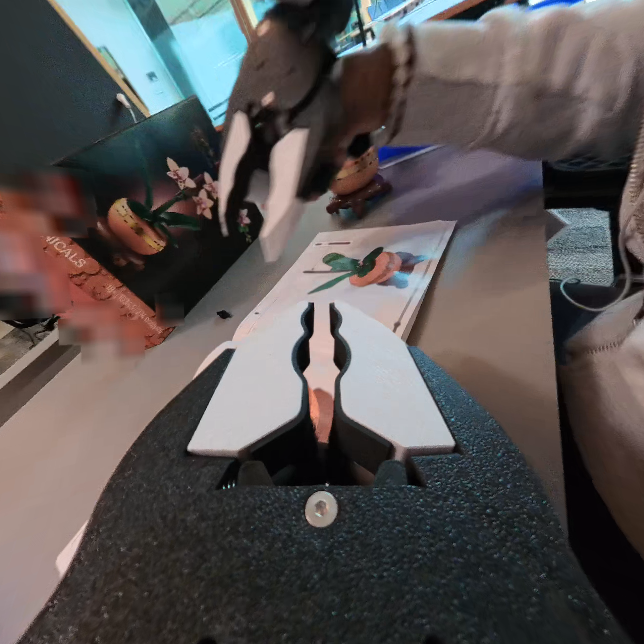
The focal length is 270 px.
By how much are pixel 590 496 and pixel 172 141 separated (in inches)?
19.71

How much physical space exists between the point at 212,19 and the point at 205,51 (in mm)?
452

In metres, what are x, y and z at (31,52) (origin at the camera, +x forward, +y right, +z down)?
(0.325, -0.349, -0.324)

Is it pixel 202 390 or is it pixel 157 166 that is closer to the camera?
pixel 202 390

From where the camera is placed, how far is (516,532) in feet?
0.162

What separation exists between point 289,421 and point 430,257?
0.766ft

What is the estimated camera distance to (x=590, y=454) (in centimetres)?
17.1

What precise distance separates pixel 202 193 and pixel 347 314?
0.348m

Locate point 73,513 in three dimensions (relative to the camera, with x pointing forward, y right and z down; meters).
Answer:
(0.213, -0.196, 0.151)

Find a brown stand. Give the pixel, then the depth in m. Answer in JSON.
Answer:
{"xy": [361, 198], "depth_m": 0.353}

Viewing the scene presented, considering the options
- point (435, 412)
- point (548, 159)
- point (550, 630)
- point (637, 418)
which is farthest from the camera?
point (548, 159)

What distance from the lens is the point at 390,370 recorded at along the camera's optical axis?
85 mm

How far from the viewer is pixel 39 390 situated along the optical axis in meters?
0.381

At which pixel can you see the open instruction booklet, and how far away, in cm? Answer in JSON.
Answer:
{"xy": [379, 251], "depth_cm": 29.4}

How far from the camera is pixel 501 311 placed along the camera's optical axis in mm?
190

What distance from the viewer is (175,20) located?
402.5cm

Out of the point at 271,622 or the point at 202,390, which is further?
the point at 202,390

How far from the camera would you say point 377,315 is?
9.10 inches

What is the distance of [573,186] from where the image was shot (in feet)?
1.073
